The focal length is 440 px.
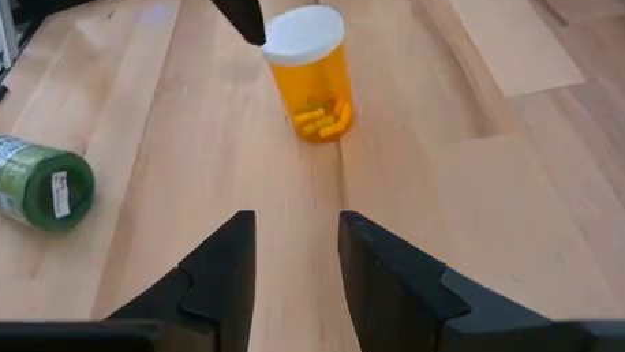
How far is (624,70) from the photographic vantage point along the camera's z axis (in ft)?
0.818

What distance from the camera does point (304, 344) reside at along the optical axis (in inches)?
7.52

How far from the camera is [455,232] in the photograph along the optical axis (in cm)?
21.0

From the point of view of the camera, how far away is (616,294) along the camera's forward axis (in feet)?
0.596

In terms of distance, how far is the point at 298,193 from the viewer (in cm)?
24.3

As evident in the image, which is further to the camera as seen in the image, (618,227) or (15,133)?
(15,133)

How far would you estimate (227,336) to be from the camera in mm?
65

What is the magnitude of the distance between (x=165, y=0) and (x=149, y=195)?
27.3cm

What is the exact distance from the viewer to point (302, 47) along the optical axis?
0.215 meters

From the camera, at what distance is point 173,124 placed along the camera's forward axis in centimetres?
30.6

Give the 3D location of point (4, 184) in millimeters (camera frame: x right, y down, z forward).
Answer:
(-178, 6, 236)

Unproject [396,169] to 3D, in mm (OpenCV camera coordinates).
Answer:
(43, -4, 240)

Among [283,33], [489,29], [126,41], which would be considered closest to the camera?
[283,33]

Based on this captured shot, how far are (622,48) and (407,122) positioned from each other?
0.123 m

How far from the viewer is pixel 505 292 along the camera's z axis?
0.621 ft

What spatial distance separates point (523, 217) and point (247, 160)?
5.82 inches

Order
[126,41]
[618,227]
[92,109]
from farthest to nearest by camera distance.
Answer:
[126,41] → [92,109] → [618,227]

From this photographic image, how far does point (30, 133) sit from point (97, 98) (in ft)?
0.205

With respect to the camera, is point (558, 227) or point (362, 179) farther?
point (362, 179)

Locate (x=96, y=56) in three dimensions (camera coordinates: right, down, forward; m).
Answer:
(-0.211, -0.116, 0.404)

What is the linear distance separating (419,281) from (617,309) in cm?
14.5

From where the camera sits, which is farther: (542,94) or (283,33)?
(542,94)

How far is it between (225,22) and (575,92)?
0.272 m
